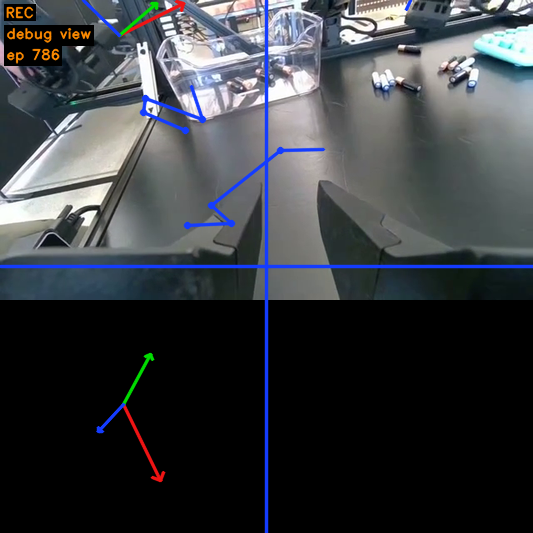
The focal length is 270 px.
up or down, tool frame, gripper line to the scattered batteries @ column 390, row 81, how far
1.0 centimeters up

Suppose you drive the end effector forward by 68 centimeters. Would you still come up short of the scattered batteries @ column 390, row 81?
No

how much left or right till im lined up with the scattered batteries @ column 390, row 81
18.1 centimeters right

